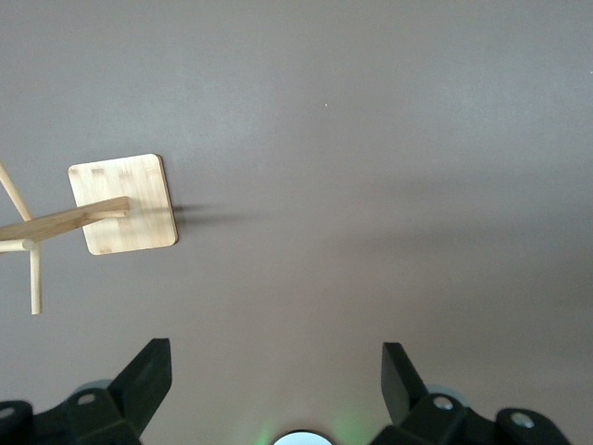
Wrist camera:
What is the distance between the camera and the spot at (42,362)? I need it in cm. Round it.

69

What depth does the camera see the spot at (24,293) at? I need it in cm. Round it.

67

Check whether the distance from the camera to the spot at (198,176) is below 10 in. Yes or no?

no

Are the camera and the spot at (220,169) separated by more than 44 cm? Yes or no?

yes

